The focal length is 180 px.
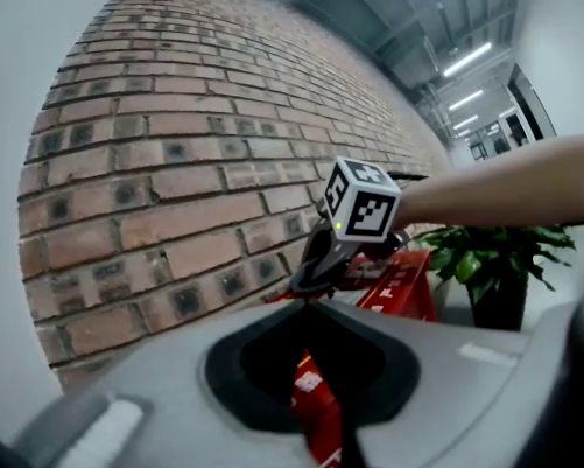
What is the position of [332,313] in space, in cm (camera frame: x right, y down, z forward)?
(2.2, 4.5, 9.4)

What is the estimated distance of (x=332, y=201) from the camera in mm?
204

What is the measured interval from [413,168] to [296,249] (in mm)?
1168

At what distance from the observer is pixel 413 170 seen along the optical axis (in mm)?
996

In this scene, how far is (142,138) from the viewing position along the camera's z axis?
21.7cm

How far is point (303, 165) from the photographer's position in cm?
41.2

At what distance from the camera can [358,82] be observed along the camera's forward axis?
883 mm

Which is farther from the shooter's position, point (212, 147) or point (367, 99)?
point (367, 99)

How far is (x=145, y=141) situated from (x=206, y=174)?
0.404ft

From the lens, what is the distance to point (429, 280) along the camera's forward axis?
756 millimetres

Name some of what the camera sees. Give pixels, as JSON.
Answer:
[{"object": "potted green plant", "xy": [494, 262]}]

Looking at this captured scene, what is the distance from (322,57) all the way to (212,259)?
3.697 feet

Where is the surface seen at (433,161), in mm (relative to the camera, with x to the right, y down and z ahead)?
(1736, -847, 1688)

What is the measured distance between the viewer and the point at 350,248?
21.2cm

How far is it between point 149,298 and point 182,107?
339 mm

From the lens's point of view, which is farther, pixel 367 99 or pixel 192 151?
pixel 367 99

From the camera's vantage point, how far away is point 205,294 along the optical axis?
245 millimetres

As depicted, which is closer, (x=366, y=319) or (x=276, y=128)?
(x=366, y=319)
